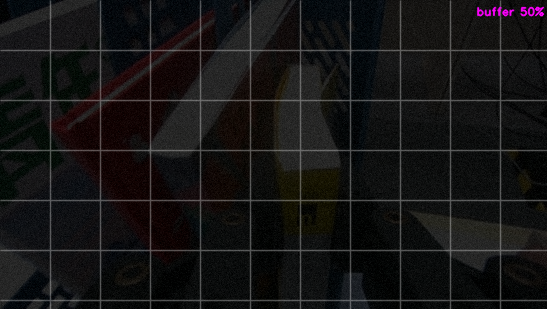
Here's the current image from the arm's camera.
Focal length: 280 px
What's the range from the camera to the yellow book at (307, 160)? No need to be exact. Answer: Looks like 3 inches.
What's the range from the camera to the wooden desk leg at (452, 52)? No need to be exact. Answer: It's 49 inches away.
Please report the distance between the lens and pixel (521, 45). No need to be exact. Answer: Approximately 45 inches.
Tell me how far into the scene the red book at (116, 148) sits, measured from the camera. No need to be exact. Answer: The red book at (116, 148) sits about 4 inches away.
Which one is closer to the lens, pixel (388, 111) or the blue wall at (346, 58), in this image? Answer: The blue wall at (346, 58) is nearer the lens.
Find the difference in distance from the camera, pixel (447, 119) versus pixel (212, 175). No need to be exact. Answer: 52 inches, approximately.
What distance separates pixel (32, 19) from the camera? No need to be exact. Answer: I'd estimate 6 inches.
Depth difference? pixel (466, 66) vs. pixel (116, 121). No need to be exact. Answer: About 64 inches further away.
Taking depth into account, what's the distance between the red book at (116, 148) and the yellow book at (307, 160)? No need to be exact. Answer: Best guess: 3 inches.
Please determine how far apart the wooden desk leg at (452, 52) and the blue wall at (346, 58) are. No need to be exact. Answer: The distance is about 51 inches.
